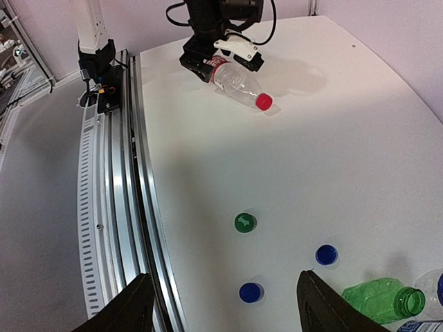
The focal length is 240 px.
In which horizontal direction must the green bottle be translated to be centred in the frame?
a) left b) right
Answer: a
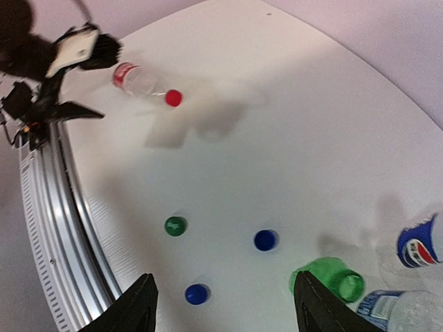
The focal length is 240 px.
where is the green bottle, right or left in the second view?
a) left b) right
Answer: b
